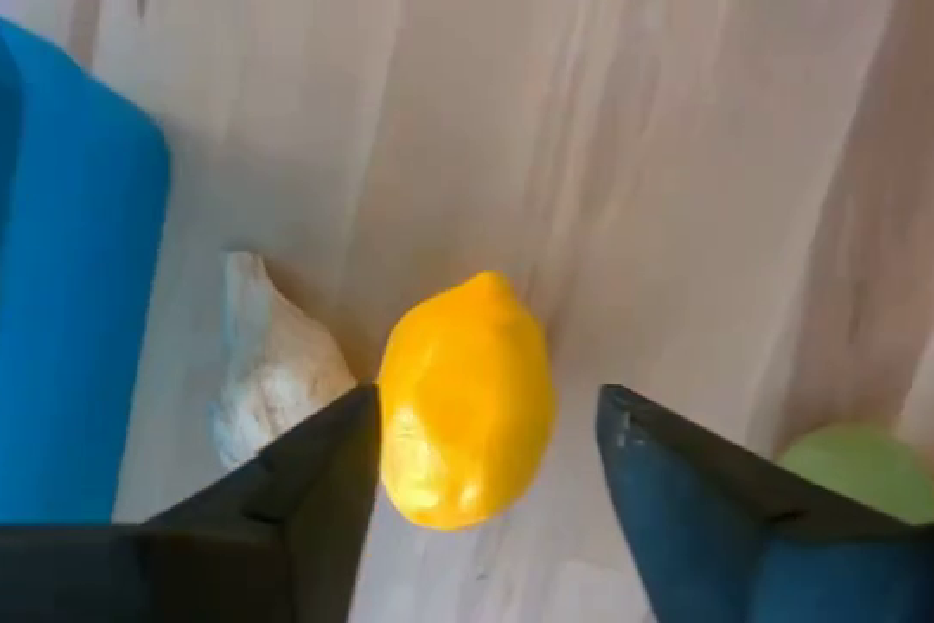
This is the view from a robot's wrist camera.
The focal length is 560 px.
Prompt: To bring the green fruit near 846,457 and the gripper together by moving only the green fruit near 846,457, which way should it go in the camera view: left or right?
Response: left

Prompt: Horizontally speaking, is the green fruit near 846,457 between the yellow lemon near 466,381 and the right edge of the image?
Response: yes

